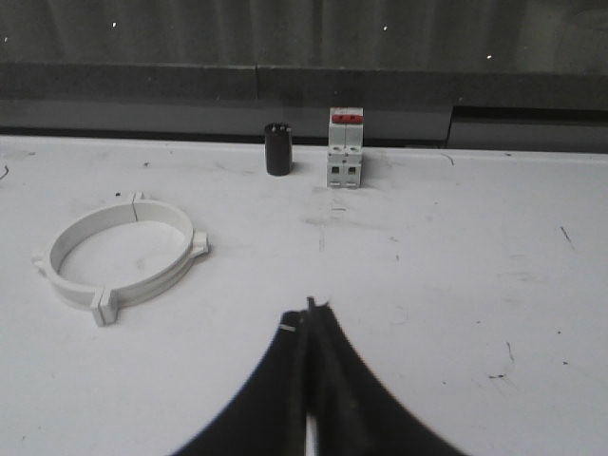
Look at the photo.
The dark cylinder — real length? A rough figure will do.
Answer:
6 centimeters
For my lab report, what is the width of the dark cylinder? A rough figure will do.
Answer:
3 centimeters
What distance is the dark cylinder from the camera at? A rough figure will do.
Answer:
50 centimeters
